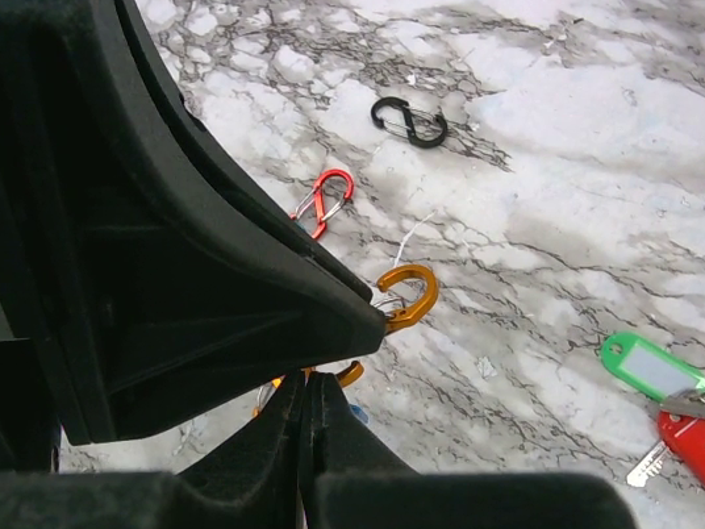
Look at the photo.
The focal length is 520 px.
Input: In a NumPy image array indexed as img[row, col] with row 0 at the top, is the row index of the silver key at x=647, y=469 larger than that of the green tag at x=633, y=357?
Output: yes
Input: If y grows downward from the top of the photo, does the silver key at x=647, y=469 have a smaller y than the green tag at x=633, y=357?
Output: no
